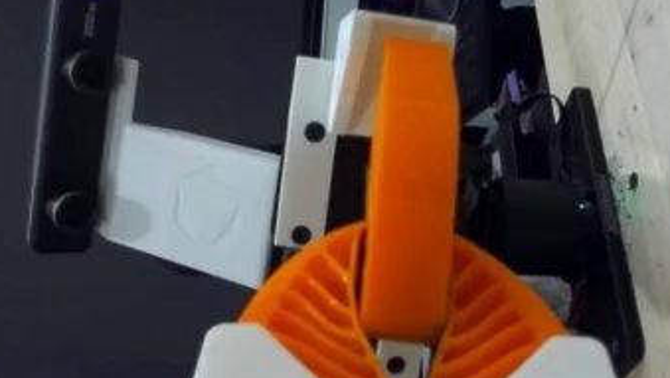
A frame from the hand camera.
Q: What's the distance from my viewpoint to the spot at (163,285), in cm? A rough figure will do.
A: 200
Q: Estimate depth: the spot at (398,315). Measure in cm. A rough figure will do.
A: 13
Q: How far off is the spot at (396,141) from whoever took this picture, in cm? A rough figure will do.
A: 14
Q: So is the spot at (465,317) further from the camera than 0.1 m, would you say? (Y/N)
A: Y
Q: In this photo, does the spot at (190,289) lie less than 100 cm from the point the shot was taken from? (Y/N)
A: N
